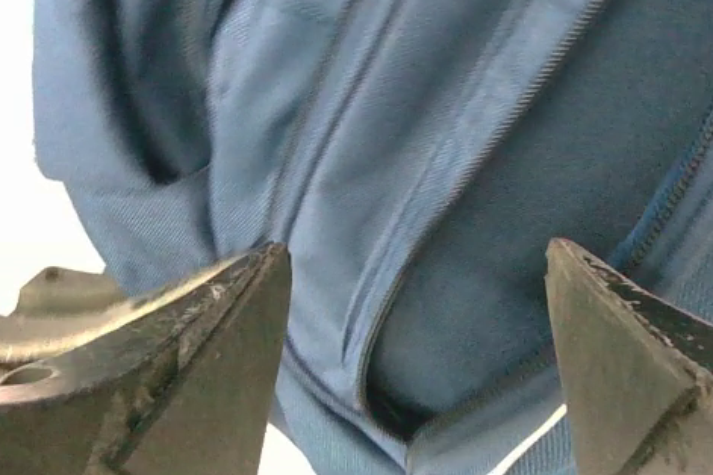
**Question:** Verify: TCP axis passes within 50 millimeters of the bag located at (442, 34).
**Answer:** Yes.

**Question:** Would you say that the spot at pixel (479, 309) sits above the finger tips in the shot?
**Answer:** No.

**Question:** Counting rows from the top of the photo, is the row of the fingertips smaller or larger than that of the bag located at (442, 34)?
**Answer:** Larger.

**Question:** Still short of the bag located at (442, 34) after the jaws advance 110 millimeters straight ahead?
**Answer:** No.

